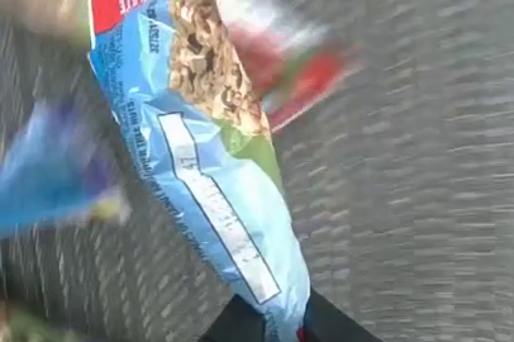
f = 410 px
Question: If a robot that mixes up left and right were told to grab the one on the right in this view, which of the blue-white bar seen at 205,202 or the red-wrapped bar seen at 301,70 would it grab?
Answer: The blue-white bar.

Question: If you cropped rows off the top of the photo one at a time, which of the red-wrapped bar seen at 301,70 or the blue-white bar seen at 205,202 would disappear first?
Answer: The red-wrapped bar.

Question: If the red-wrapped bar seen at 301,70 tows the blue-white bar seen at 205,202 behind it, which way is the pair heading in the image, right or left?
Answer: Right.

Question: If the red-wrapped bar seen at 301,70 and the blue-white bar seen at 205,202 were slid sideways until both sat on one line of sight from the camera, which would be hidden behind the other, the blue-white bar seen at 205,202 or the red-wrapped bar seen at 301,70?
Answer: The red-wrapped bar.

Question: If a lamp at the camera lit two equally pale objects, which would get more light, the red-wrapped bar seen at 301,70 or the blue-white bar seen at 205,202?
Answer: The blue-white bar.

